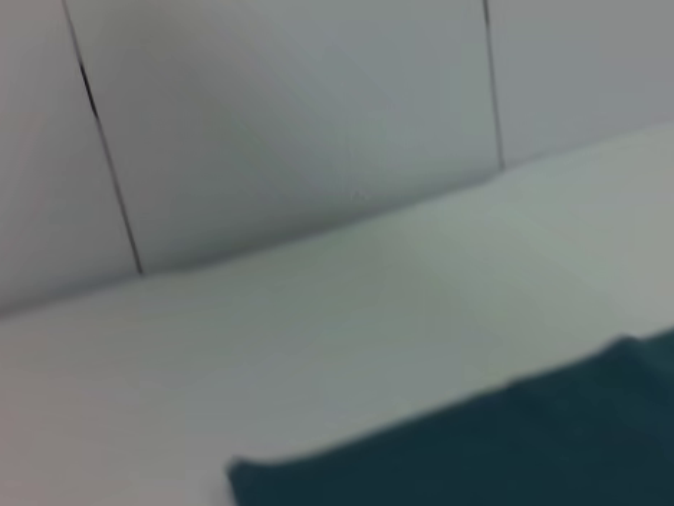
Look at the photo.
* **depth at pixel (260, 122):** 838 millimetres
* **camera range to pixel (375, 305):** 685 millimetres
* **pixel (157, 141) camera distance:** 814 millimetres
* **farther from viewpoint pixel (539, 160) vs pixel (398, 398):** Pixel (539, 160)
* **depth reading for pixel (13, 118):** 768 millimetres
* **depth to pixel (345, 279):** 745 millimetres
